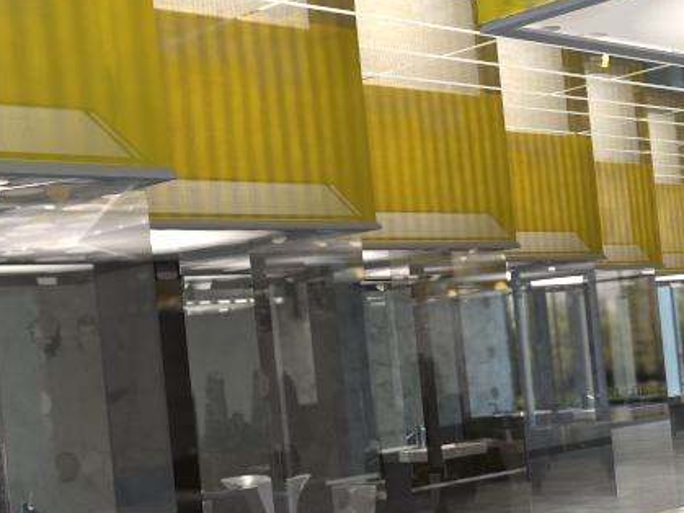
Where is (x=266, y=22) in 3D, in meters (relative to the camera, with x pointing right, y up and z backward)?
(-0.75, 2.23, -13.63)

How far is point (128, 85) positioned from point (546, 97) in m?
11.6

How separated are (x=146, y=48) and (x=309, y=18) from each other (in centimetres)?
476

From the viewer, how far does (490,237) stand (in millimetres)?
18814

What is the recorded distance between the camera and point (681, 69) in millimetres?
19181

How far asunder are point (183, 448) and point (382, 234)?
3518 mm

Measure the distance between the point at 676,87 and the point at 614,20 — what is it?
43.4 ft

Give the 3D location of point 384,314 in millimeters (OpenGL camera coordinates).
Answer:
(626, -959, -23160)

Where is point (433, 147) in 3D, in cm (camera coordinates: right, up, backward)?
(108, 134, -1811)

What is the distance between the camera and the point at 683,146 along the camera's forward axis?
26854 mm

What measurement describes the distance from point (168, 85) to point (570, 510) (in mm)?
12016

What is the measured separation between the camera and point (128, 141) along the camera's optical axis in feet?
30.0

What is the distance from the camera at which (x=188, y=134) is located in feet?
41.4

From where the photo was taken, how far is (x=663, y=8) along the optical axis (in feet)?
24.8

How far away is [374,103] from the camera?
17308 mm

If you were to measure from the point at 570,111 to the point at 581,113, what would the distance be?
31 centimetres

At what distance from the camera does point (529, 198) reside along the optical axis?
74.0 feet

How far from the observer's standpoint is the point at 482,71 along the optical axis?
1762cm
